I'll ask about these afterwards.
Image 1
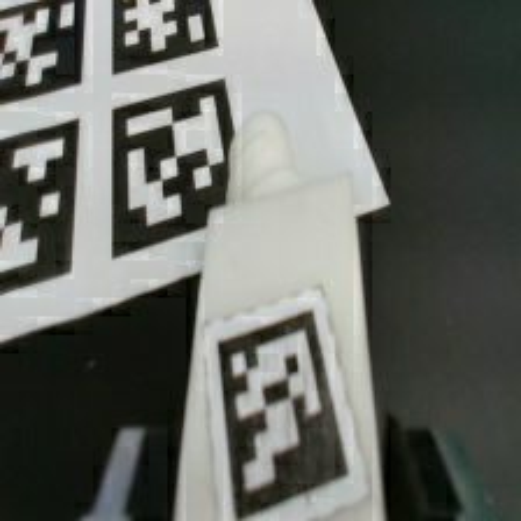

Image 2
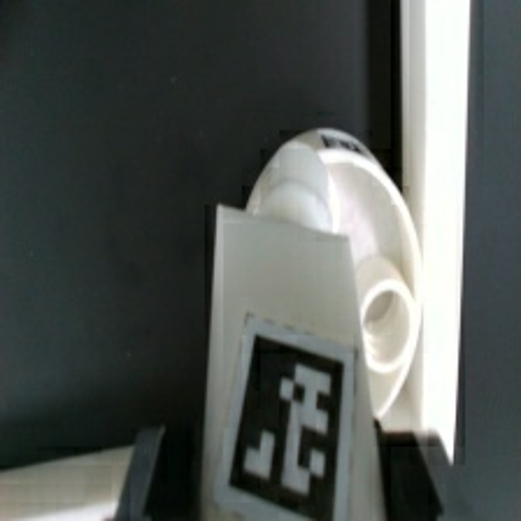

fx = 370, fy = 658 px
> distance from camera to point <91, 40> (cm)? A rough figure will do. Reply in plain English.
From the lens, point <91, 40> is about 19cm away.
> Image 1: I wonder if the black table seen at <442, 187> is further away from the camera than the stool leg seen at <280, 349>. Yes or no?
Yes.
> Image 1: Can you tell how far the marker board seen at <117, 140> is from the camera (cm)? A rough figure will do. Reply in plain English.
The marker board seen at <117, 140> appears at a camera distance of 15cm.
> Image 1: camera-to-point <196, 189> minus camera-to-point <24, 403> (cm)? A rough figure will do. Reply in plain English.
Point <196, 189> is more remote from the camera than point <24, 403> by 3cm.
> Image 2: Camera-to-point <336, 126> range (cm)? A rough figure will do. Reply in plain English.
Looking through the camera, point <336, 126> is about 21cm away.
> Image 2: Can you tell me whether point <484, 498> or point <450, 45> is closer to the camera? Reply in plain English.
In the depth comparison of point <484, 498> and point <450, 45>, the closer one is point <450, 45>.
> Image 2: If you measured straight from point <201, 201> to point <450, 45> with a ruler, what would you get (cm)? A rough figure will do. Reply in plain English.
Straight-line distance, point <201, 201> to point <450, 45>: 13cm.
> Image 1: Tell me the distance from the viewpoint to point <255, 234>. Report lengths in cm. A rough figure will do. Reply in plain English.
Point <255, 234> sits 8cm from the camera.
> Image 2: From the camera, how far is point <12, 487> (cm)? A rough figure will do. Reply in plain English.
From the lens, point <12, 487> is about 24cm away.
